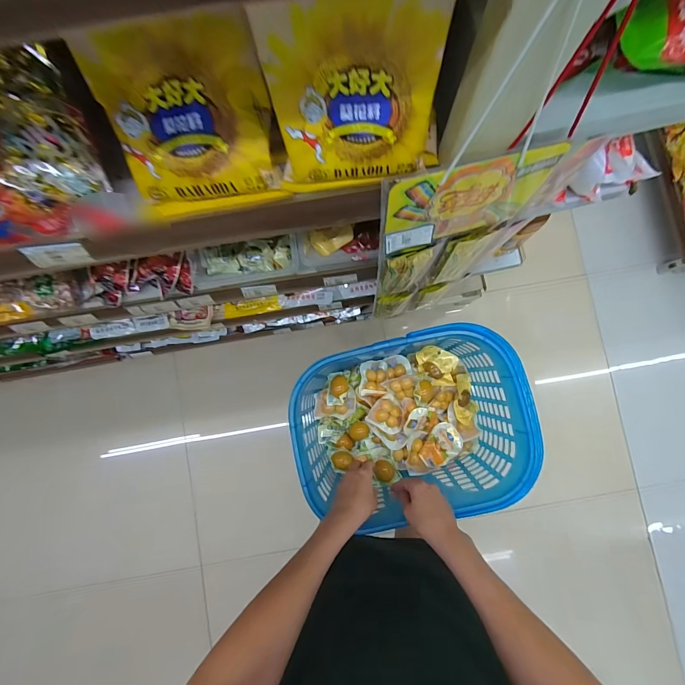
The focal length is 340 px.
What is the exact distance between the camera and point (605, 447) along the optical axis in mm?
1266

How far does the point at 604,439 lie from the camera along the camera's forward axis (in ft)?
4.160

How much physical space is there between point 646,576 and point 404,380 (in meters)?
1.316

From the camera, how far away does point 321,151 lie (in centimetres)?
30.5

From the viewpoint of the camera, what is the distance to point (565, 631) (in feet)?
4.500

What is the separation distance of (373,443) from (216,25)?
2.221ft

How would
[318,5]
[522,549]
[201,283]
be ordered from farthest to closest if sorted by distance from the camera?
1. [522,549]
2. [201,283]
3. [318,5]

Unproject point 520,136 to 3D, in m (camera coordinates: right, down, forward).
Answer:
(0.160, -0.184, 0.299)

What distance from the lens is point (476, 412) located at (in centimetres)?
72.7

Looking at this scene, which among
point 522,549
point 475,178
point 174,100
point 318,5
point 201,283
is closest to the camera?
point 318,5

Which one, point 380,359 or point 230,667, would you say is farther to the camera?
point 380,359

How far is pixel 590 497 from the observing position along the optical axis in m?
1.327

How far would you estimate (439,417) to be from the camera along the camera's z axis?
0.746 meters

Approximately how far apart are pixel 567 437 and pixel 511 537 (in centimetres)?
53.9

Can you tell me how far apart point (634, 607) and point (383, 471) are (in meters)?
1.316

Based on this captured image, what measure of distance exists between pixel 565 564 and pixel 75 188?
190.7 centimetres

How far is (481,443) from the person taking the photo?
0.719 metres

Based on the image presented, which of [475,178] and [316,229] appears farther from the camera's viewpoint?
[316,229]

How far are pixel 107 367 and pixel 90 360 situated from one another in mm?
491

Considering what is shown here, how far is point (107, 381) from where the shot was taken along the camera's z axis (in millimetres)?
1615

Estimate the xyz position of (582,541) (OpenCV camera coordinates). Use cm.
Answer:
(97.0, 80.2, 134.8)

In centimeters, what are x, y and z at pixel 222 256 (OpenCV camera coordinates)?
(-19.4, -14.1, 57.0)

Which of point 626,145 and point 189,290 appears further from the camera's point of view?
point 189,290
